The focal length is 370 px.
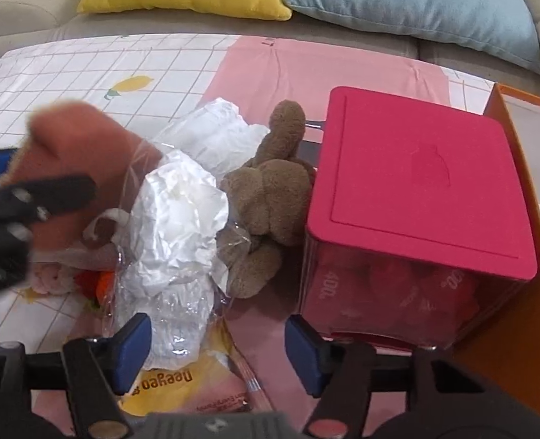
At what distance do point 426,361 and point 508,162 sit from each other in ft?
0.516

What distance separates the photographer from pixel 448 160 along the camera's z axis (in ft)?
0.602

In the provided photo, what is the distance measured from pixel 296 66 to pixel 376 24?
0.544 feet

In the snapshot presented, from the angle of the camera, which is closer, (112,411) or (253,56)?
(112,411)

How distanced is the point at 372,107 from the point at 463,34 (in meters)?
0.395

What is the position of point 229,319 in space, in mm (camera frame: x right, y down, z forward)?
(-27, 69, 256)

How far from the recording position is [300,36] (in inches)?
20.30

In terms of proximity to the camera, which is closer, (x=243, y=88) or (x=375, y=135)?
(x=375, y=135)

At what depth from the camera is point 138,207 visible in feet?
0.496

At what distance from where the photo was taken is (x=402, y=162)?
182 mm

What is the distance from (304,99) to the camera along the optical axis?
39.9 cm

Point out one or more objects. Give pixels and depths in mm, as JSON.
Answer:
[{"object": "pink lidded box", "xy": [420, 201], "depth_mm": 168}, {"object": "brown plush toy", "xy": [270, 201], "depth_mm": 189}]

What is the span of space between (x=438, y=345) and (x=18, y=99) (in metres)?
0.600

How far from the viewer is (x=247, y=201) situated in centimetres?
18.9

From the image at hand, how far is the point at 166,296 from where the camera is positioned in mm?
166

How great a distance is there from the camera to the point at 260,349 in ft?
0.795

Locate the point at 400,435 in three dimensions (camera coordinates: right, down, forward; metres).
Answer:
(0.024, 0.036, 0.054)

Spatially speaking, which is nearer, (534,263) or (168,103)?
(534,263)
